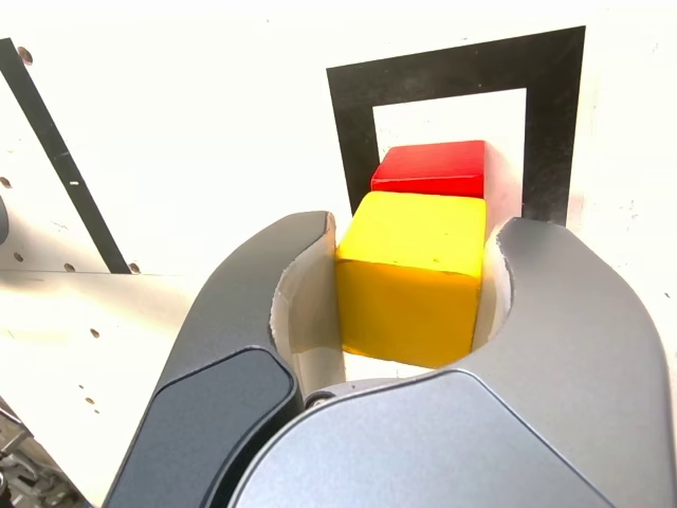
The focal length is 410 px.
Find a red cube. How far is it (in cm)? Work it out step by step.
Location: (434, 169)
Opposite edges: (381, 163), (484, 169)
Size in the image = √((484 − 381)² + (169 − 163)²) = 103 px
Physical size ≈ 4.1 cm
Distance from the camera = focal length × physical size ÷ size in the image = 410 × 4.1 ÷ 103 = 16.3 cm
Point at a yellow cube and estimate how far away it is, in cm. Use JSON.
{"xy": [414, 275], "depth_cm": 10.7}
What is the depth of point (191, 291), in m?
0.28
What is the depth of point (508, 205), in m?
0.18
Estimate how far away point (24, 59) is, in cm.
22.1
